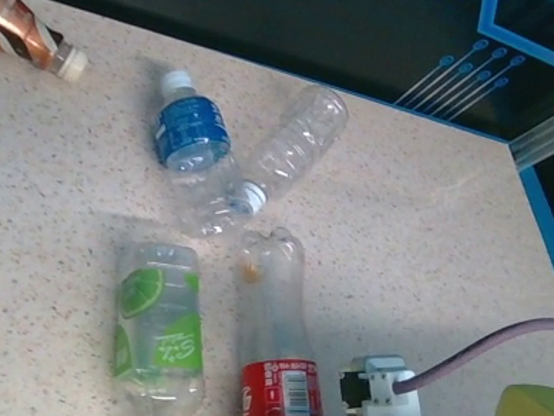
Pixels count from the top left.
Q: If a hook dragged the green-labelled bottle at <157, 331> horizontally until it lined up with the picture's centre, would it move left or right?
[A] right [B] left
A: [A] right
Q: Sweeping upward from the bottom border of the picture, would the green-labelled bottle at <157, 331> be reached after the blue-labelled bottle at <188, 134>?
[A] yes [B] no
A: [B] no
